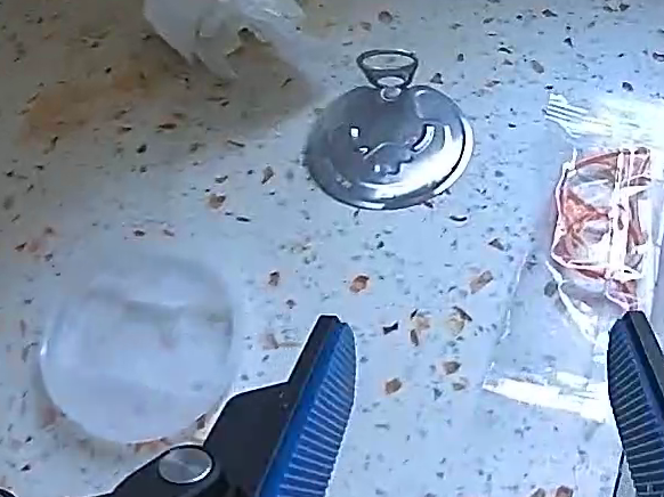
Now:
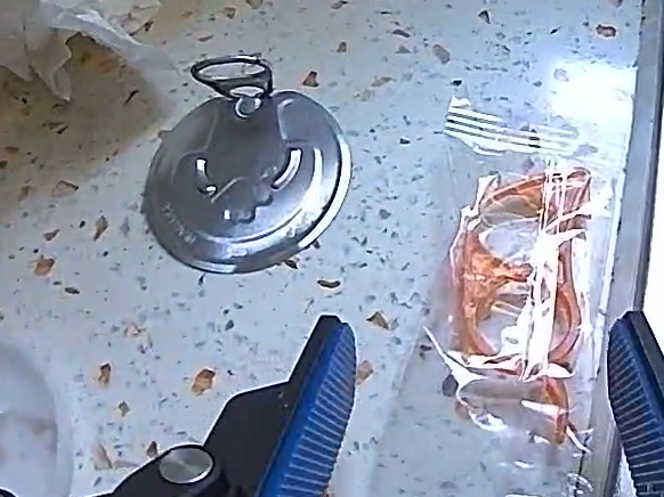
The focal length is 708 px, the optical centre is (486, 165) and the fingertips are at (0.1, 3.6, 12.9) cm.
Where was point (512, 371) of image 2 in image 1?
[596, 275]
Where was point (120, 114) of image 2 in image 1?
[277, 94]
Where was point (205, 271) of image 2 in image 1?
[360, 207]
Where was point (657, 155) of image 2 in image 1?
out of view
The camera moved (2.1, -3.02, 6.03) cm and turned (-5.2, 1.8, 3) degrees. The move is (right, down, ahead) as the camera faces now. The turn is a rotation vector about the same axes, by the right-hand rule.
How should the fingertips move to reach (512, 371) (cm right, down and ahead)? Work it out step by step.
Match in image 1: (596, 275)
Lens distortion: small
Corrected for the turn = (596, 275) rotated by (5.2, -1.8, -3) degrees = (576, 204)
Disparity in y = 204 - 371 = -167 px
Pixels from centre = 204 - 165 = 39 px
Depth = (focal length · move down - pixels from centre · move ahead) / disparity = (708 · (-3.02) - 39 · 6.03) / (-167) = (-2138.16 - 235.17) / (-167) = -2373.33 / (-167) = 14.2 cm
Right of the camera = (x - centre x) · depth / focal length = (512 - 486) · 14.2 / 708 = 0.5 cm
Down from the camera = (y - centre y) · depth / focal length = (371 - 165) · 14.2 / 708 = 4.1 cm
From the fingertips = (right, down, depth) - fingertips = (0.5, 4.1, 14.2) - (0.1, 3.6, 12.9) = (0.4, 0.5, 1.3) cm
If I closed now, would that point be between the fingertips? maybe
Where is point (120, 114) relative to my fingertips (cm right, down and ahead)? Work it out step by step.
Match in image 1: (277, 94)
Lens distortion: too large to triangulate
Estimated depth ≈ 18.9 cm
Right of the camera ≈ -10.8 cm
Down from the camera ≈ -1.5 cm
From the fingertips = (right, down, depth) - fingertips = (-10.8, -1.5, 18.9) - (0.1, 3.6, 12.9) = (-10.9, -5.1, 6.0) cm
If I closed now, would that point be between the fingertips? no
